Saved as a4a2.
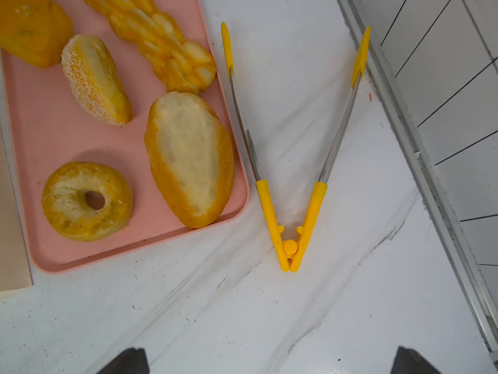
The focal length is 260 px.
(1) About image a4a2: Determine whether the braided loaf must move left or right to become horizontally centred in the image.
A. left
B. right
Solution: B
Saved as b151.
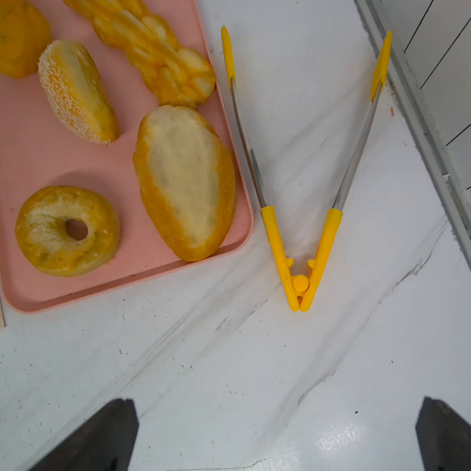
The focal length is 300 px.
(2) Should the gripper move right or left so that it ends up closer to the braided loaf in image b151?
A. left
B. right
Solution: A
